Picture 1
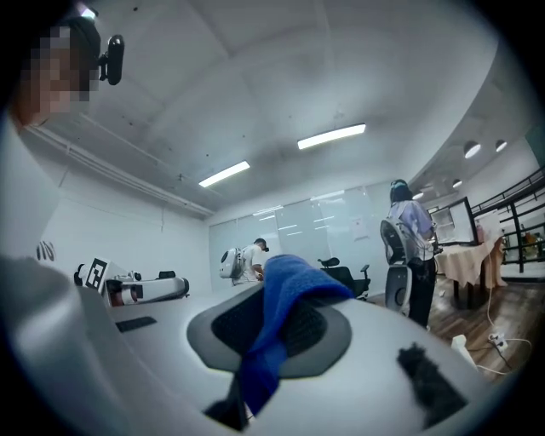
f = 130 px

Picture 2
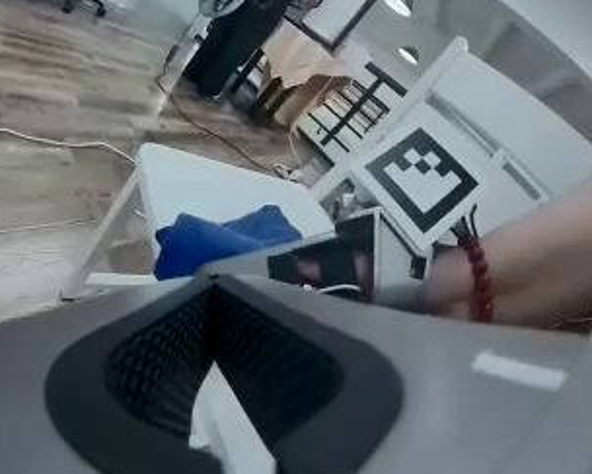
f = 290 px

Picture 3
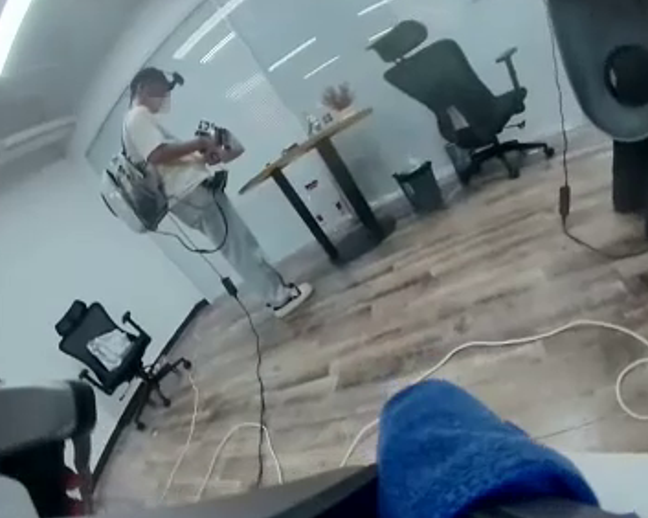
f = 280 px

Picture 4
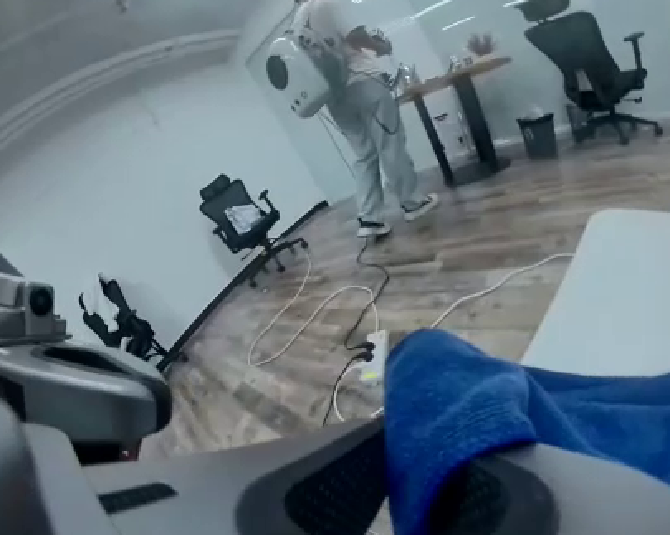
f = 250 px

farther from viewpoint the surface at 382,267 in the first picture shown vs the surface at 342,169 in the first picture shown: the surface at 342,169 in the first picture shown
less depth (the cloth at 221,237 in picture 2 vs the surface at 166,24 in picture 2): the cloth at 221,237 in picture 2
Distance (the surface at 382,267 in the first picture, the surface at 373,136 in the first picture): 3.20 metres
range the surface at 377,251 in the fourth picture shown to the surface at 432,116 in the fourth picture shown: 1.63 metres
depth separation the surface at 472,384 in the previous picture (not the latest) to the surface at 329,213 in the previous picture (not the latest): 1.92 metres
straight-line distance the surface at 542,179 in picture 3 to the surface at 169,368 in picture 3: 3.06 metres
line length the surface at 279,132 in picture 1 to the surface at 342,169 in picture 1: 1.77 metres
